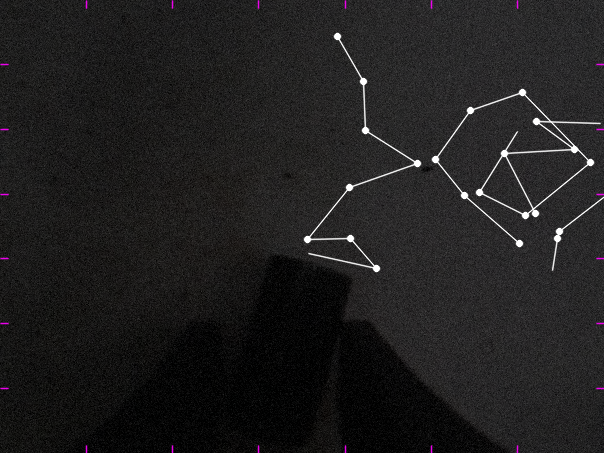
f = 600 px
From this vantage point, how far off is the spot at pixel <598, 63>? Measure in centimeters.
The camera is 15.4 cm from the spot at pixel <598, 63>.
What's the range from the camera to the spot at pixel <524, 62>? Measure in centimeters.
14.8 cm, roughly.
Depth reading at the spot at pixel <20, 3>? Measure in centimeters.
I'd say 11.5 cm.
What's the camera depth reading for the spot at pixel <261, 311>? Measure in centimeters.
I'd estimate 11.3 cm.
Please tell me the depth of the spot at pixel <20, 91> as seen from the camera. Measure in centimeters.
Around 11.4 cm.
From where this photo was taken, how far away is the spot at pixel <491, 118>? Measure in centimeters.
Its depth is about 14.5 cm.
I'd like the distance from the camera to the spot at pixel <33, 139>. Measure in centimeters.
11.5 cm, roughly.
